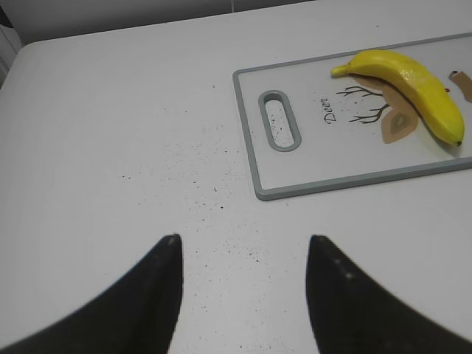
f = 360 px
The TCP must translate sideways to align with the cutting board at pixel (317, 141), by 9.1 cm right.
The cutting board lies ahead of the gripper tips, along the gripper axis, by 31.6 cm.
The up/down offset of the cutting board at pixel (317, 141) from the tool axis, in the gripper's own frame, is 5.2 cm down.
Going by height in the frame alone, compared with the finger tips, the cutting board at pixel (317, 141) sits higher.
